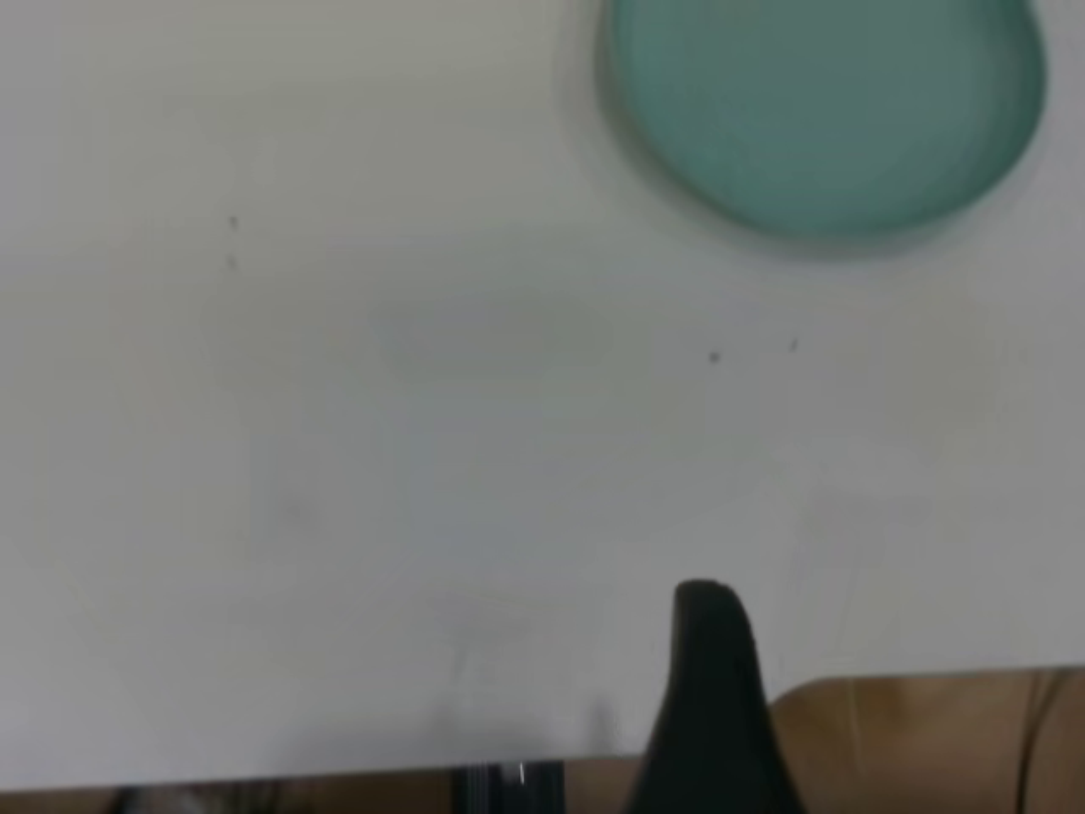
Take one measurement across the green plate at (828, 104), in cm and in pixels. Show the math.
Physical span ≈ 18.1 cm
Edge pixels: (628, 122), (1038, 122)
Apparent span = 1038 - 628 = 410 px
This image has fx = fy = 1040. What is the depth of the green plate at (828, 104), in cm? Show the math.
Depth = focal length · physical span / apparent span = 1040 · 18.1 / 410 = 45.9 cm
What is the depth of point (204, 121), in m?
0.448
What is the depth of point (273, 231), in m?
0.436
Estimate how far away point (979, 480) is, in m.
0.429
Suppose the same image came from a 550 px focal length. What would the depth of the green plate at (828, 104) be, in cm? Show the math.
Depth = focal length · physical span / apparent span = 550 · 18.1 / 410 = 24.3 cm
